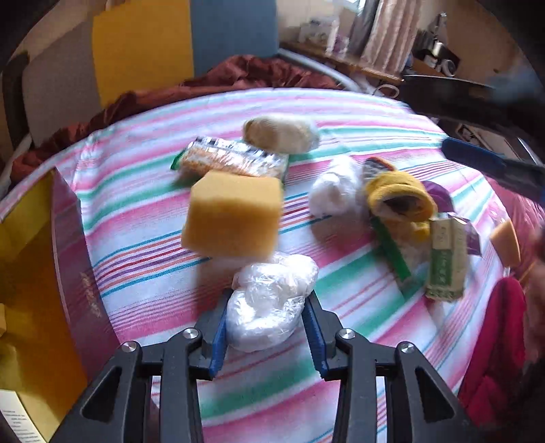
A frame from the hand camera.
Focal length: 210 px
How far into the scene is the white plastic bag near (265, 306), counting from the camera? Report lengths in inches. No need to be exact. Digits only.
4

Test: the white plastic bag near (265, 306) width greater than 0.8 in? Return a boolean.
true

